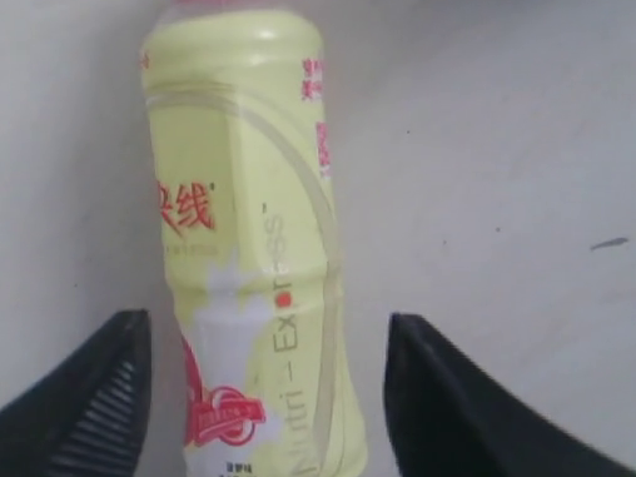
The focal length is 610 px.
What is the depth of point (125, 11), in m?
0.251
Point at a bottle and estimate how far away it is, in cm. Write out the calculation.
Position in the image: (233, 61)
Edge pixels: (161, 228), (333, 208)
Size in pixels = sqrt((333 - 161)^2 + (228 - 208)^2) = 173 px
True size ≈ 5.7 cm
Depth = focal length * true size / size in pixels = 610 * 5.7 / 173 = 20.1 cm
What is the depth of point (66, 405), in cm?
8.1
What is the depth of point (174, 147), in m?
0.195
